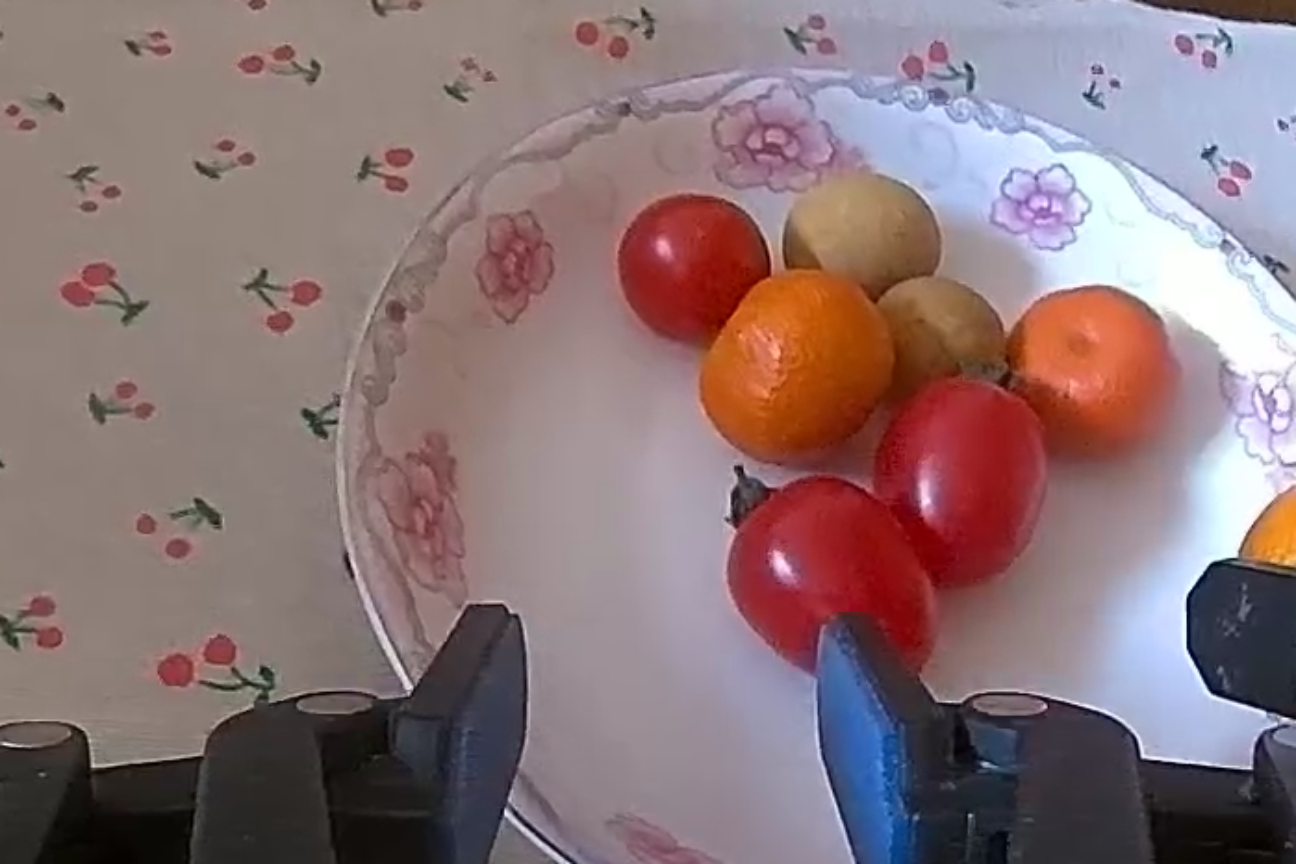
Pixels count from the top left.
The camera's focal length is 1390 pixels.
### If x were measured rightward from the left edge, which of the red tomato at (957, 471) and the image centre would have the higher x, the object or the centre?
the object

### Which half, bottom or top, does the red tomato at (957, 471) occupy after the frame is given a three-quarter turn anticlockwise?
bottom

